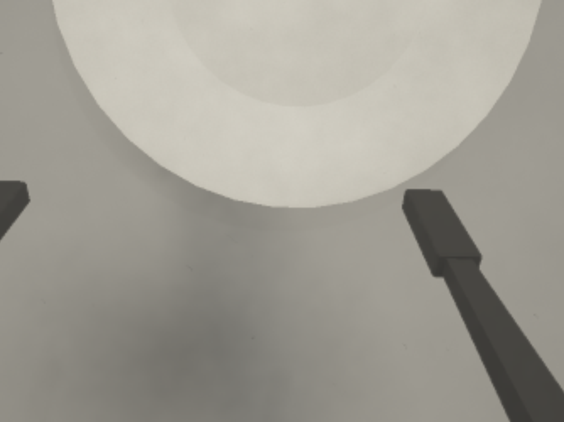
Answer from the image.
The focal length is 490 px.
[request] Could you tell me how far apart the spot at (287, 88) and the spot at (157, 405) really are? Report lengths in millimetres.
[reply] 197 mm
[request] Could you tell me how far apart the spot at (419, 37) and the spot at (441, 314) really are? Report lengths in millimetres.
[reply] 160 mm
[request] Could you tell me how far apart the spot at (39, 54) and the spot at (249, 110) really are? Report lengths in millimetres.
[reply] 106 mm
